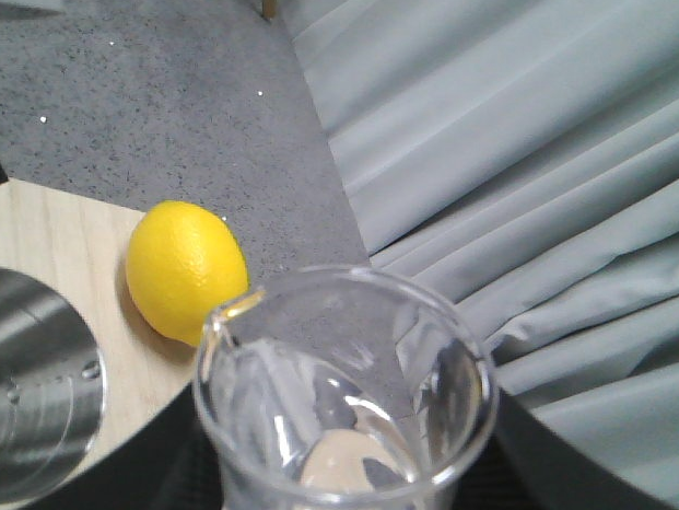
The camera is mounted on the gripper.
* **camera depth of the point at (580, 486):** 6.9cm
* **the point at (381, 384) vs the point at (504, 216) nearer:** the point at (381, 384)
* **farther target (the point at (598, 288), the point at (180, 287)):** the point at (598, 288)
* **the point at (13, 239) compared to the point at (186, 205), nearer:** the point at (13, 239)
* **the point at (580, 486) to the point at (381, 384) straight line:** 5.1cm
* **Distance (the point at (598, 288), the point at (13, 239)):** 47.7cm
